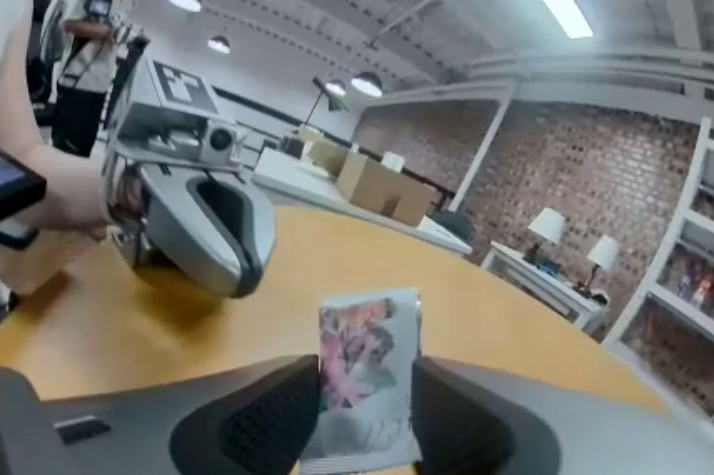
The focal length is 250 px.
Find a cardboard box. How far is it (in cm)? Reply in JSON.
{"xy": [367, 185], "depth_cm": 64.9}
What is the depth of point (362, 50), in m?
4.126
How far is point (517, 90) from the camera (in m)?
2.443
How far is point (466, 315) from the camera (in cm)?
35.7
